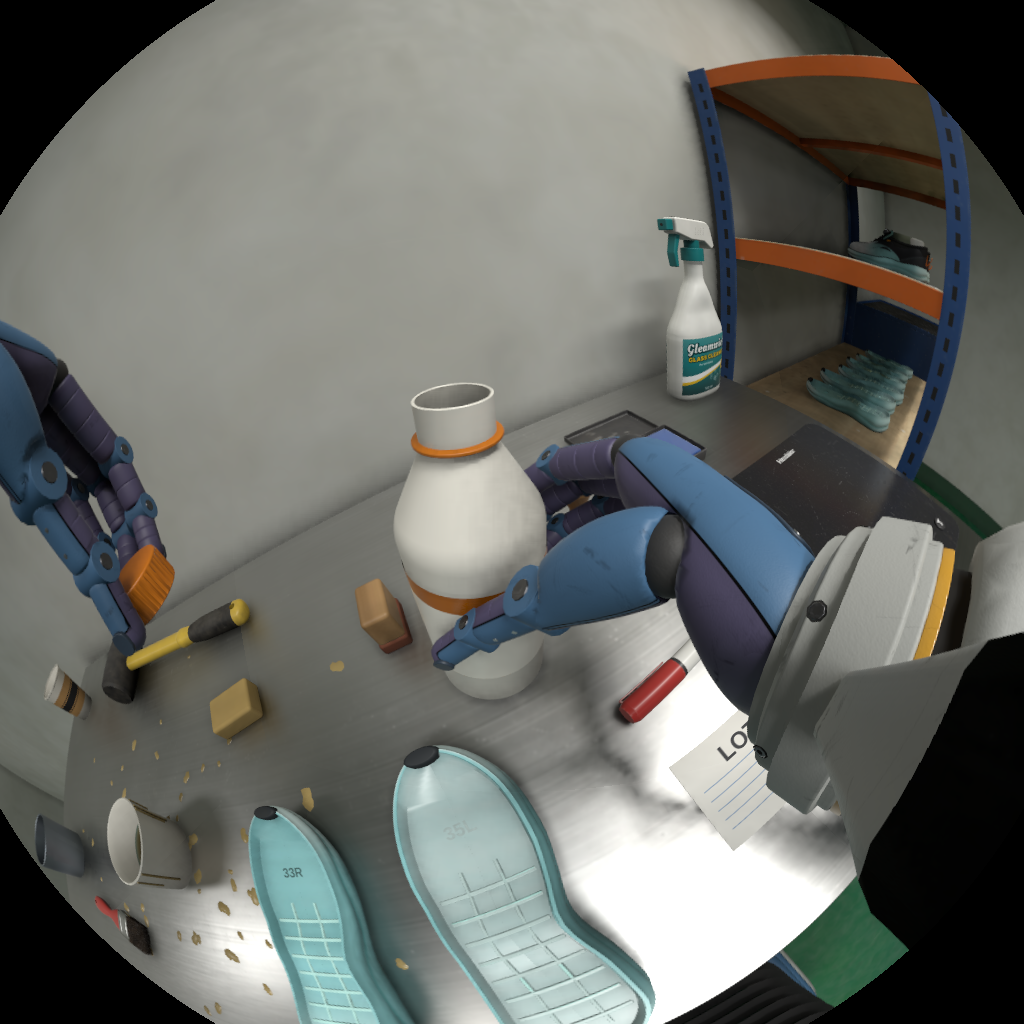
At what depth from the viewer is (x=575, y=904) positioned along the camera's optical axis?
112 millimetres

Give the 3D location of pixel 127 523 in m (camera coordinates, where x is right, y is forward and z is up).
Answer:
(-0.186, 0.100, -0.006)

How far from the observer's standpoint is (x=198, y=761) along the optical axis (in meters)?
0.19

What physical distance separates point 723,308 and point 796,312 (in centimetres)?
44.7

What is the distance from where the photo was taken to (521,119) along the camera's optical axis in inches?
9.76

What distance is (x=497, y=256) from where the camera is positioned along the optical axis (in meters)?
0.36

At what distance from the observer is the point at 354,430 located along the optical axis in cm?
40.9

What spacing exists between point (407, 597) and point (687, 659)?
0.24 metres

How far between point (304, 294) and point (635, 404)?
46.1 centimetres

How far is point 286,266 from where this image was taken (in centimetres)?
26.4

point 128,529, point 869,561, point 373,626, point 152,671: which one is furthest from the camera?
point 152,671

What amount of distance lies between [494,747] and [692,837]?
5.65 inches

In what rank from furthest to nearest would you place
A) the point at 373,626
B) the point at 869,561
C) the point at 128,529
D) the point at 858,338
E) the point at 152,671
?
the point at 858,338
the point at 152,671
the point at 373,626
the point at 128,529
the point at 869,561

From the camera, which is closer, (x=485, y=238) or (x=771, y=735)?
(x=771, y=735)

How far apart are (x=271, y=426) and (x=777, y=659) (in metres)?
0.47

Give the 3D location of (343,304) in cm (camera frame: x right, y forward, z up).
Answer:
(-18.7, 31.9, 23.1)

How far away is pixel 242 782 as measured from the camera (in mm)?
183

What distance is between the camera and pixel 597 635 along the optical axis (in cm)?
25.0

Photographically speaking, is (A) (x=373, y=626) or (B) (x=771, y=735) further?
(A) (x=373, y=626)

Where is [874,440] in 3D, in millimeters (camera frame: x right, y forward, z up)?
(754, 455, 149)

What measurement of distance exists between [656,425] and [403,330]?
0.33 m

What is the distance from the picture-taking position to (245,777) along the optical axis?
18.7 cm
